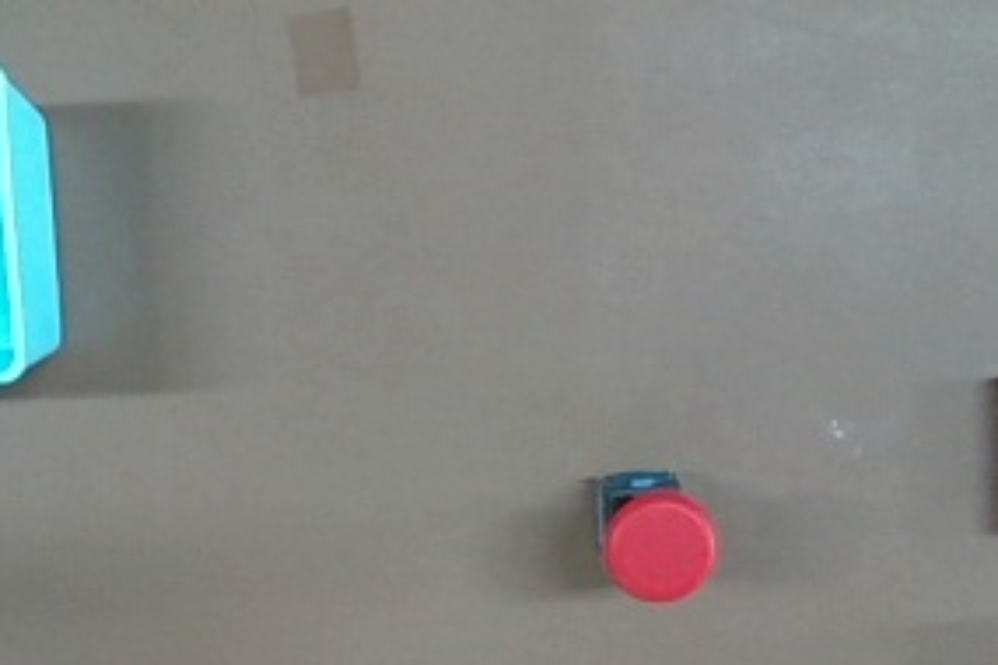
If the red button @ x=660, y=547 were pushed directly away from the centre of the photo, which way would it move in the image, right or left?
Right

If I add a logo on one half, which half keeps it off the red button @ x=660, y=547, right or left?
Left

